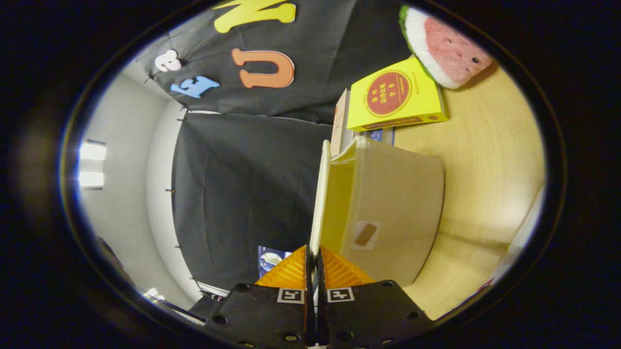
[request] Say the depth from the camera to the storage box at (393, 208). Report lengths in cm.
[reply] ~15.9 centimeters
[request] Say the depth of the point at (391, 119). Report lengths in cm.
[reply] ~26.7 centimeters
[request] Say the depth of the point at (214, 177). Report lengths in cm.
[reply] ~103.7 centimeters
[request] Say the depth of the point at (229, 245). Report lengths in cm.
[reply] ~107.3 centimeters
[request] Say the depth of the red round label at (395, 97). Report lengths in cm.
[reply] ~24.5 centimeters
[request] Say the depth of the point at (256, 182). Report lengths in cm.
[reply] ~104.4 centimeters
